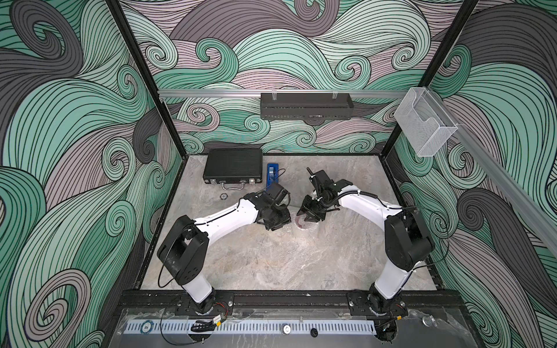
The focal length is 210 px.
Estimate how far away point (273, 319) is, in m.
0.73
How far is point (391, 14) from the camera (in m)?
0.77
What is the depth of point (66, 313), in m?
0.57
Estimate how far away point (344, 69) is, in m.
0.91
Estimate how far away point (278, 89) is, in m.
0.97
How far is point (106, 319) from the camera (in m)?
0.70
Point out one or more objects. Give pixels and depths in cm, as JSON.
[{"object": "black front base rail", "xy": [134, 302], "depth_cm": 76.3}, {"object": "black carrying case", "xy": [219, 167], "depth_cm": 110.1}, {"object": "white slotted cable duct", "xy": [224, 327], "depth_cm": 71.1}]
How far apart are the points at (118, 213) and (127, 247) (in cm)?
14.5
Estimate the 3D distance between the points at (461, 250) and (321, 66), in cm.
88.7
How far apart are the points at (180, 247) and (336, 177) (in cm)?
86.4
